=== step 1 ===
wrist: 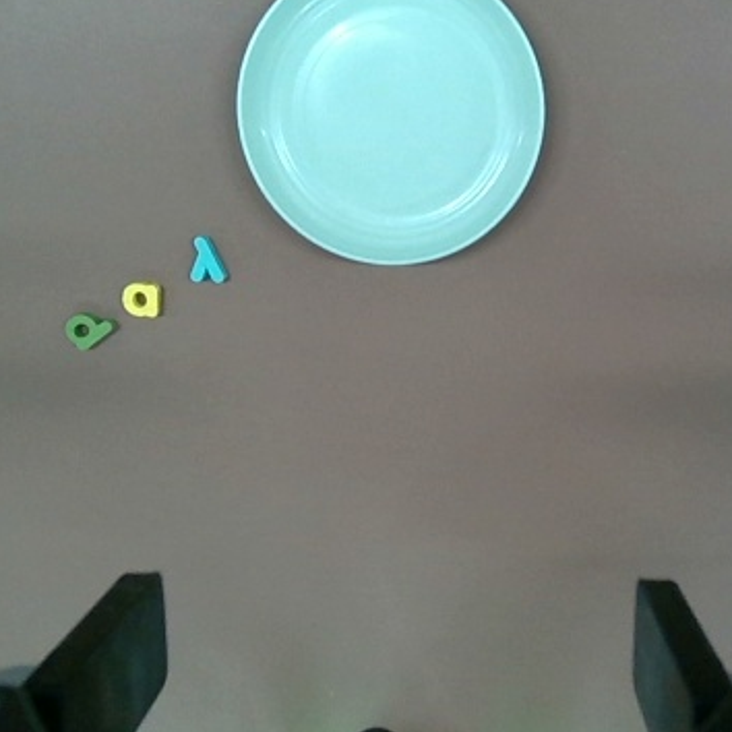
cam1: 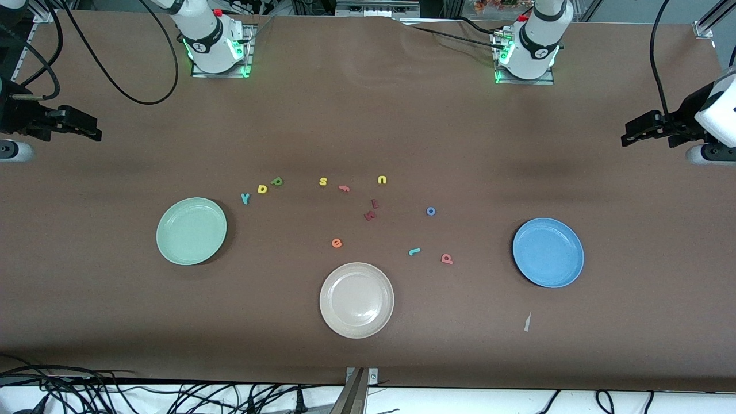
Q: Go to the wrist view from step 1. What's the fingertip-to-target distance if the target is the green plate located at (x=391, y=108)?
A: 16.5 inches.
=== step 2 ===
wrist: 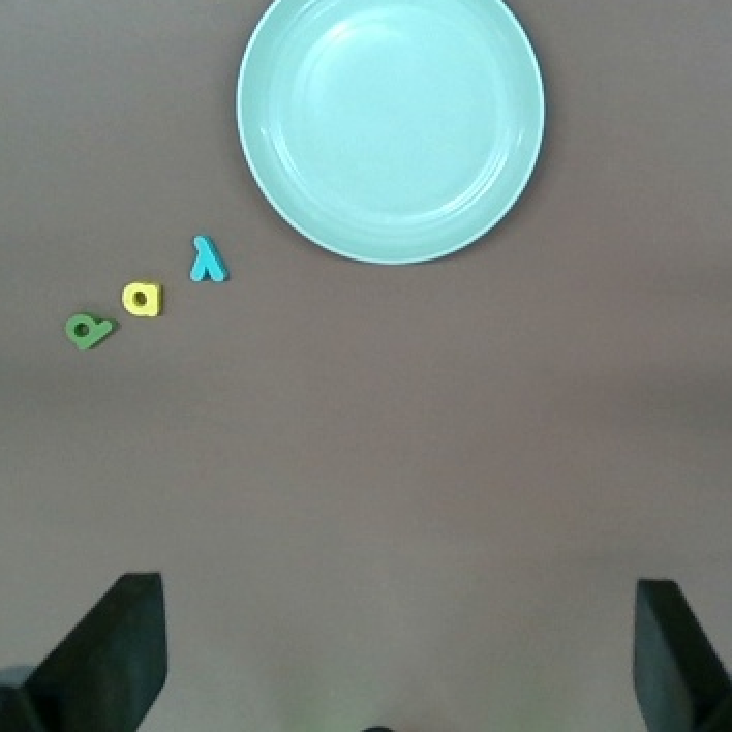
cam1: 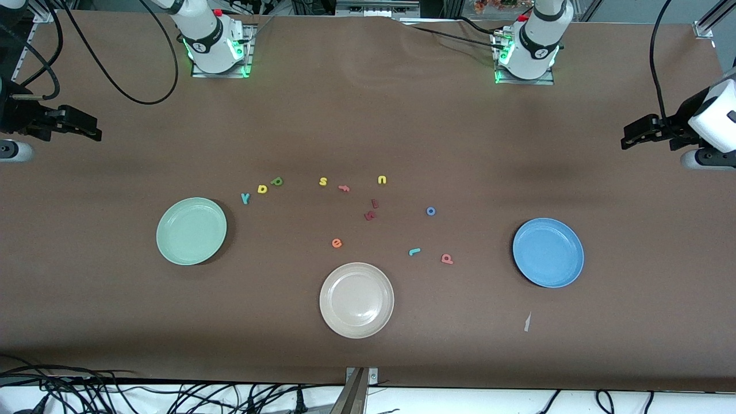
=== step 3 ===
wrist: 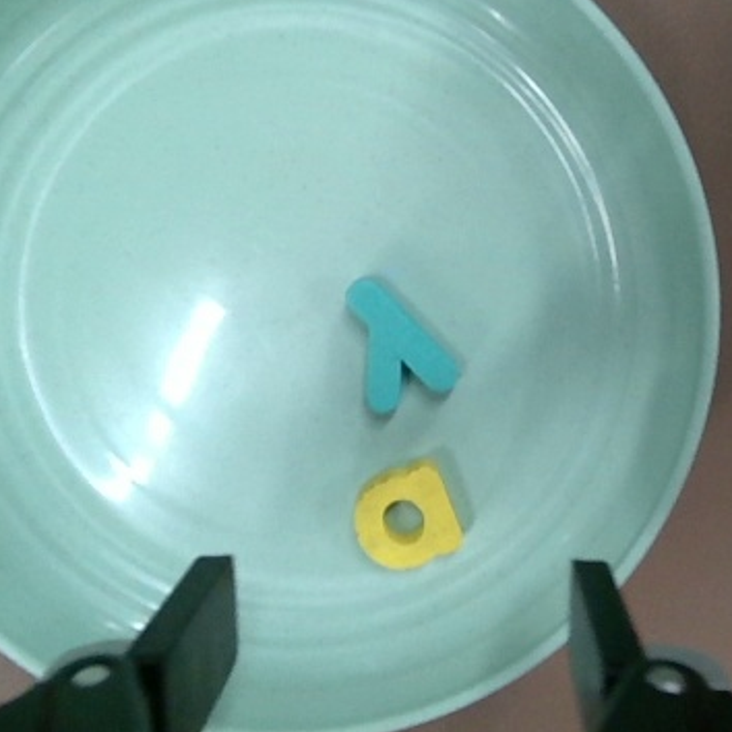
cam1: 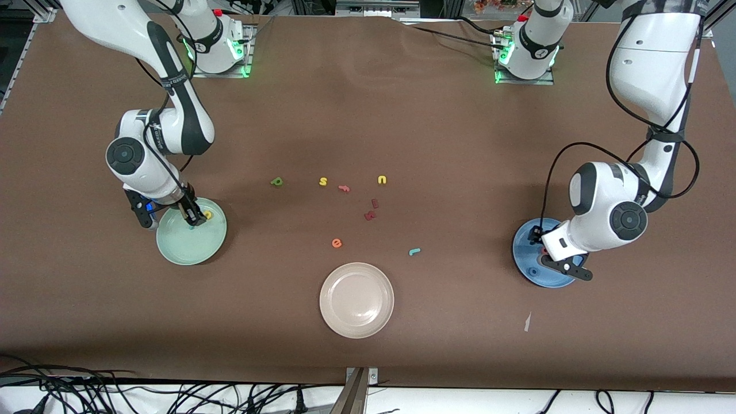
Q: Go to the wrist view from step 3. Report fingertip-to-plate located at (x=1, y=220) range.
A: 5.1 inches.
